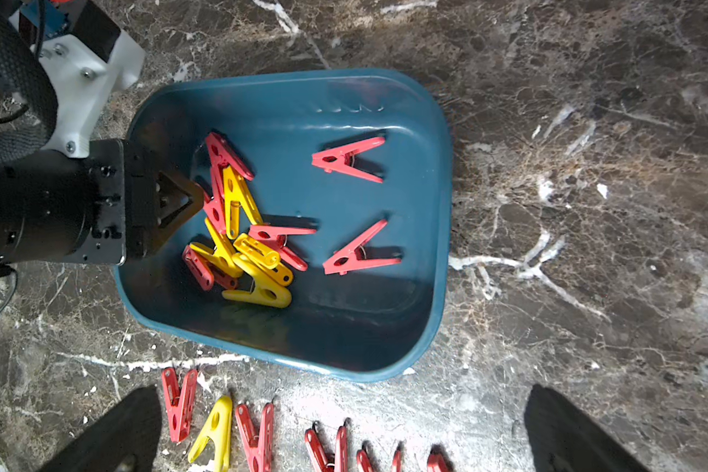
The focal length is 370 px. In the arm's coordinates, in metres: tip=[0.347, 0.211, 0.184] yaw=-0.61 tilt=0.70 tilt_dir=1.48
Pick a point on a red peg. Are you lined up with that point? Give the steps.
Red peg: at (256, 444)
Where the gripper would land, going straight down: (424, 319)
Gap right in the image ≈ -0.144 m
Gap up in the image ≈ -0.109 m
Image right, in the arm's axes = (cos(yaw), sin(yaw)) = (cos(-0.61), sin(-0.61)) = (0.820, -0.573)
Image up, in the arm's axes = (-sin(yaw), cos(yaw)) = (0.573, 0.820)
Move = gap right · image right + gap up · image up = -0.144 · (0.820, -0.573) + (-0.109) · (0.573, 0.820) = (-0.181, -0.007) m
Target = tip + move = (0.347, 0.211) + (-0.181, -0.007) = (0.166, 0.204) m
Distance to move = √((-0.181)² + (-0.007)²) = 0.181 m
Lined up (within 0.02 m)? 0.181 ≥ 0.02, so no
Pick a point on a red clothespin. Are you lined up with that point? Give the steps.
Red clothespin: at (336, 159)
Where the gripper would land, going straight down: (424, 319)
Gap right in the image ≈ -0.071 m
Gap up in the image ≈ 0.096 m
Image right, in the arm's axes = (cos(yaw), sin(yaw)) = (cos(-0.61), sin(-0.61)) = (0.820, -0.573)
Image up, in the arm's axes = (-sin(yaw), cos(yaw)) = (0.573, 0.820)
Move = gap right · image right + gap up · image up = -0.071 · (0.820, -0.573) + 0.096 · (0.573, 0.820) = (-0.003, 0.119) m
Target = tip + move = (0.347, 0.211) + (-0.003, 0.119) = (0.344, 0.330) m
Distance to move = √((-0.003)² + 0.119²) = 0.119 m
Lined up (within 0.02 m)? 0.119 ≥ 0.02, so no
